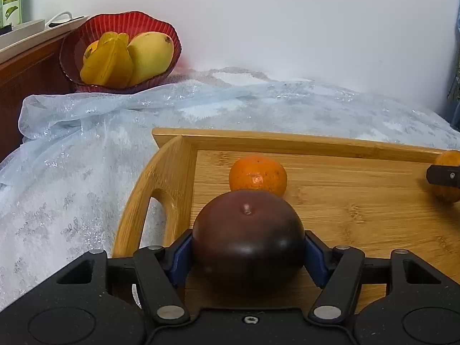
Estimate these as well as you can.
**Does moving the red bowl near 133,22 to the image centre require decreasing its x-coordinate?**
No.

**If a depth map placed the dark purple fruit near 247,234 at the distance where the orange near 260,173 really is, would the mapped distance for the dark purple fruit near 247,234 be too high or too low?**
Too high.

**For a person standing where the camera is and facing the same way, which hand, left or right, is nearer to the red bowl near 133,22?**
Left.

